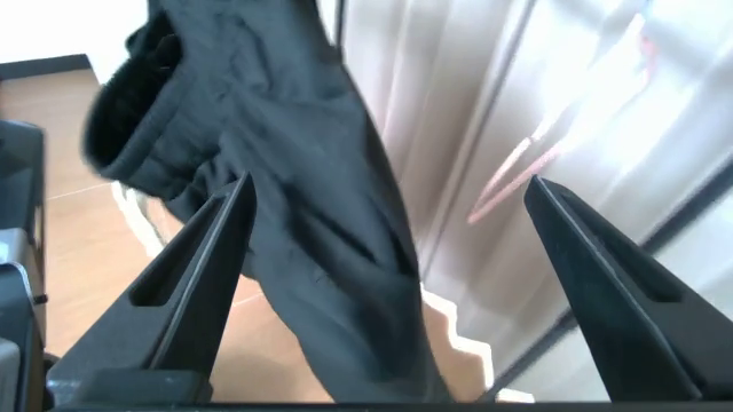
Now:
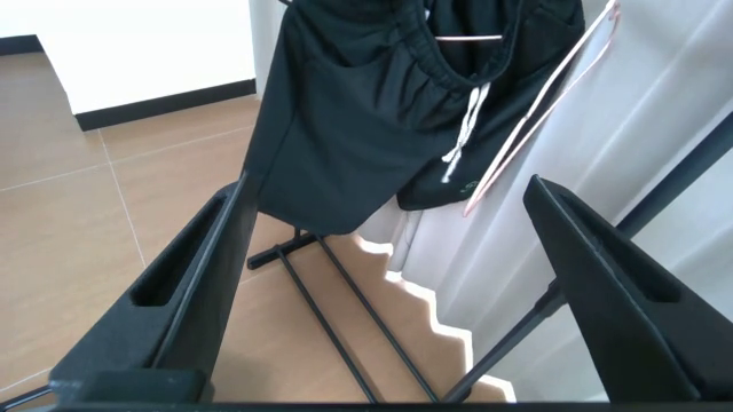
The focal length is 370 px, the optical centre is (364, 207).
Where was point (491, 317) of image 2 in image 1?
[512, 332]
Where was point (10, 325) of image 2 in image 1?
[54, 323]
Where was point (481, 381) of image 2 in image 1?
[501, 393]
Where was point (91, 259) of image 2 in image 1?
[126, 263]
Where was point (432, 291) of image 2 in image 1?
[453, 304]
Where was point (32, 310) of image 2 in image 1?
[73, 310]
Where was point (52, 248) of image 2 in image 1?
[91, 252]
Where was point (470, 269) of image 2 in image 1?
[490, 283]
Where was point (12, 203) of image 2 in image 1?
[57, 209]
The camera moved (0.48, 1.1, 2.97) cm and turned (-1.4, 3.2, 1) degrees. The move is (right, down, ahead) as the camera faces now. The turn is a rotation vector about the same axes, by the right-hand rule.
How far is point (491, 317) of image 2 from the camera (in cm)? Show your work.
In image 1: (512, 332)
Lens distortion: small
Without the rotation = (512, 332) rotated by (1.4, -3.2, -1) degrees = (489, 317)
Disparity in x = 489 - 491 = -2 px, too small to triangulate
Depth by eye ≈ 116.9 cm
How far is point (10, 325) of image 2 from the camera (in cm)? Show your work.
In image 1: (54, 323)
Lens distortion: too large to triangulate
Depth by eye ≈ 107.0 cm
